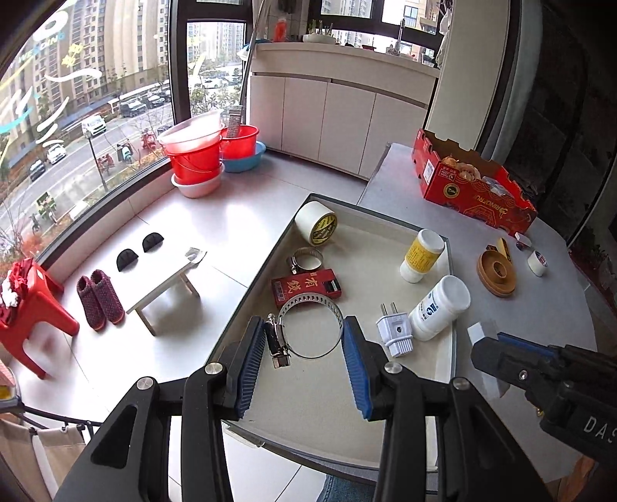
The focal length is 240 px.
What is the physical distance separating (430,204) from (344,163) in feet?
3.59

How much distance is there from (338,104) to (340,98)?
37mm

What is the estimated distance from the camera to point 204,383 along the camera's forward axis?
0.07 m

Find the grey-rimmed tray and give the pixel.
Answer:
(413,365)

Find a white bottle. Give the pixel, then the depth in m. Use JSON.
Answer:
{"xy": [440, 307], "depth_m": 0.182}

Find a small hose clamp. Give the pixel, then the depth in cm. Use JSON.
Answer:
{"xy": [307, 259], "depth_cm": 28.1}

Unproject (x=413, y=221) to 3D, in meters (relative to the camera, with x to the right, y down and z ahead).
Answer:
(0.184, -0.071, 0.362)

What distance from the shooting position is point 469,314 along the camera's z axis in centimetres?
25.1

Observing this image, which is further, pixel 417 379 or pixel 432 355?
pixel 432 355

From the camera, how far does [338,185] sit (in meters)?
1.40

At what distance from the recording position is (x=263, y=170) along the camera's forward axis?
146.1 cm

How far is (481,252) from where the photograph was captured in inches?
13.22

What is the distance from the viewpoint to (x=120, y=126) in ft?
2.81

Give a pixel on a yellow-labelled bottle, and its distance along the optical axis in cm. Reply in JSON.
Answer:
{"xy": [423, 254], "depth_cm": 23.3}

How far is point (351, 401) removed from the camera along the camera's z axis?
0.18 meters

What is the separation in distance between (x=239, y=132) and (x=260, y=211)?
0.63 metres

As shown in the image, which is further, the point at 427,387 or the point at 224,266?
the point at 224,266

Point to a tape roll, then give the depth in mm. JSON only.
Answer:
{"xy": [316, 223], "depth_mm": 262}

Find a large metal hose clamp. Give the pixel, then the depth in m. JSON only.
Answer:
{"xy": [277, 343], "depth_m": 0.117}

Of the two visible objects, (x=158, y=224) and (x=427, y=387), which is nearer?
(x=427, y=387)

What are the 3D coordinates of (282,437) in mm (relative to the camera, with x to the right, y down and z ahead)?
(-17, 142, 156)

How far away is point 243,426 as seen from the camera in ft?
0.52

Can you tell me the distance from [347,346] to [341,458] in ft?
0.42
